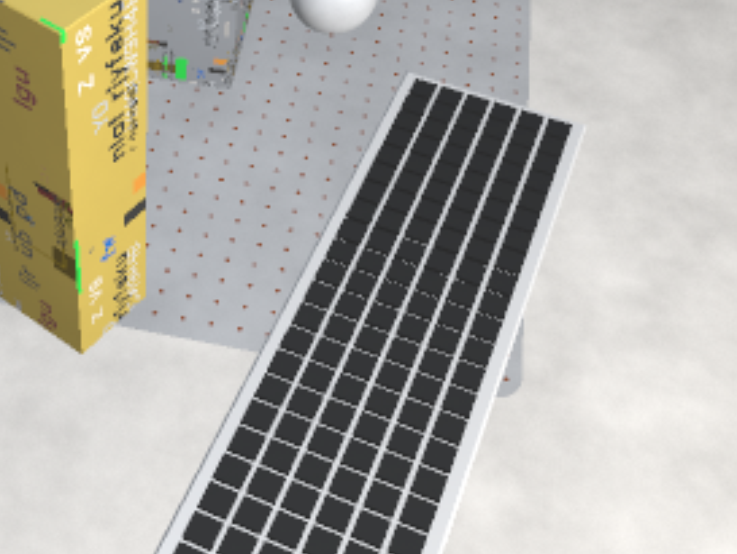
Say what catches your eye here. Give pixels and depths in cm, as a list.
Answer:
- keyboard (373, 390): 63.5 cm

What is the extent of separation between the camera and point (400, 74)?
2.776ft

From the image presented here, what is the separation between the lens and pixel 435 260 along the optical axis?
27.79 inches

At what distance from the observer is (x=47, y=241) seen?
22.85 inches

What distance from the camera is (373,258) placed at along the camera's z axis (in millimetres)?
700

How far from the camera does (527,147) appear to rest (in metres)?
0.79

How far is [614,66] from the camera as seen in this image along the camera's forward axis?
0.89 meters
